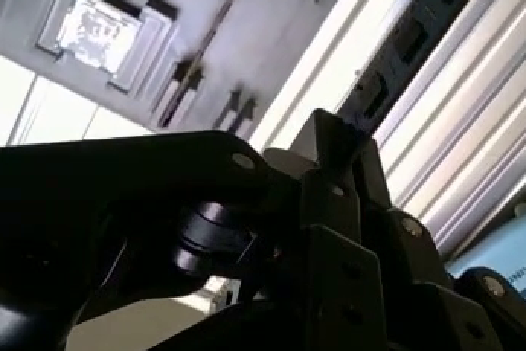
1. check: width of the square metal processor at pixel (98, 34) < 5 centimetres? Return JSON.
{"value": true}
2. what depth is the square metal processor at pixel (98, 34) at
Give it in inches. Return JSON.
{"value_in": 12.9}
